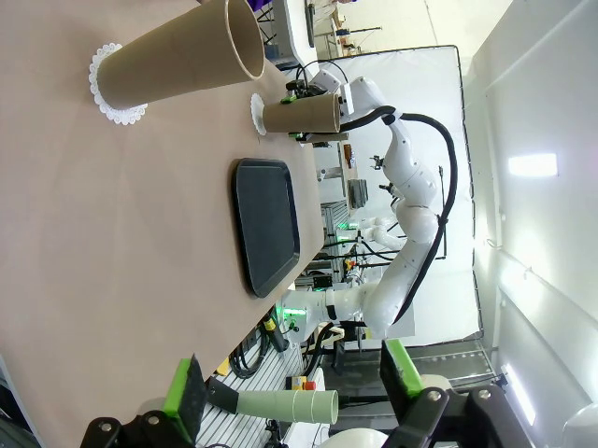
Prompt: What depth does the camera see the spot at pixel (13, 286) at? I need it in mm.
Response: 189 millimetres.

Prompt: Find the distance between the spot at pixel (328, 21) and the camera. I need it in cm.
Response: 376.2 centimetres.

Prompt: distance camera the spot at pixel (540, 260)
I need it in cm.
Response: 259.9 centimetres.

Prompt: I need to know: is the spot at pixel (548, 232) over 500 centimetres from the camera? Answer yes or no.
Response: No.

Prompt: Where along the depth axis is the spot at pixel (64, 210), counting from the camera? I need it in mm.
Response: 244 millimetres.

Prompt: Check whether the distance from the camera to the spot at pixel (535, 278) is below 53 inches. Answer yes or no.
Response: No.

